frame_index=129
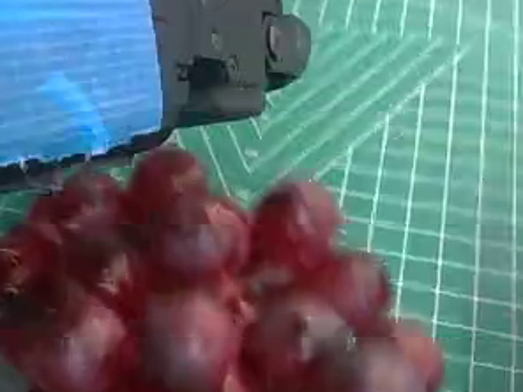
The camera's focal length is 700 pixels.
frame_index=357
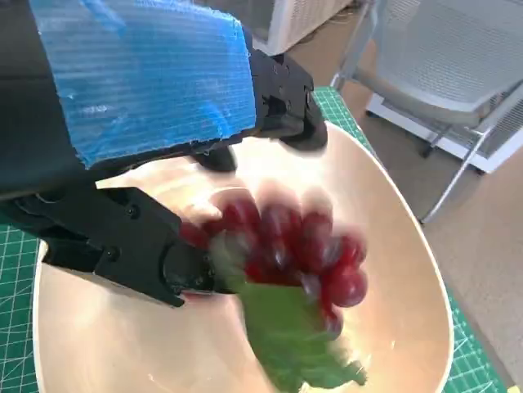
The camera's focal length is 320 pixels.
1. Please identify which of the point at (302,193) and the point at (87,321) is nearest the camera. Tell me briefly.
Should be the point at (87,321).
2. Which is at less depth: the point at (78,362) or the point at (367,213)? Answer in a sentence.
The point at (78,362) is nearer.
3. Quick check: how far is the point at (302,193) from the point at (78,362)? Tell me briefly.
Estimated: 8.1 inches.
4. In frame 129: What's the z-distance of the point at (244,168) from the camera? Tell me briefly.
8.6 inches.
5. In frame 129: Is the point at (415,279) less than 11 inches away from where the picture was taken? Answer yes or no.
Yes
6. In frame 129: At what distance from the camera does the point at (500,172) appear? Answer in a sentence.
It's roughly 8.8 inches from the lens.
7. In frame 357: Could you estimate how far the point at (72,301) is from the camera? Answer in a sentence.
Its depth is about 6.8 inches.
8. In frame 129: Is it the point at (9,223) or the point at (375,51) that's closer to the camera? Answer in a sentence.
The point at (9,223) is nearer the lens.
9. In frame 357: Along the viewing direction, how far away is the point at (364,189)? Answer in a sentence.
I'd say 10.9 inches.
